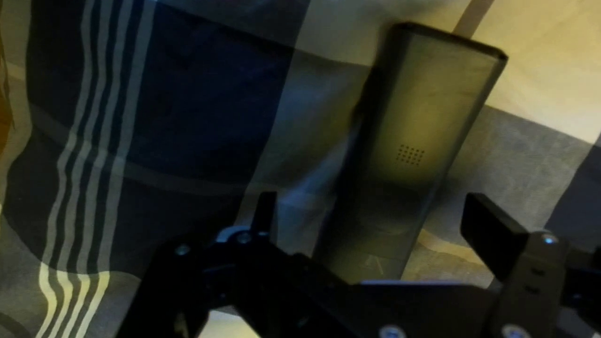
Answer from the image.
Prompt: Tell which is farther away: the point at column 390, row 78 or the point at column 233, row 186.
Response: point at column 233, row 186

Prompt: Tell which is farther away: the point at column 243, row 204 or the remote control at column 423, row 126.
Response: point at column 243, row 204

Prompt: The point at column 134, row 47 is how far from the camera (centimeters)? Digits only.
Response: 15.8

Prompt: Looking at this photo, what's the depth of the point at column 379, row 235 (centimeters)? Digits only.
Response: 16.1

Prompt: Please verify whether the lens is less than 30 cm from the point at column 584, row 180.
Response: Yes.

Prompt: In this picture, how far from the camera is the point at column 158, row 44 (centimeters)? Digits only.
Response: 15.6

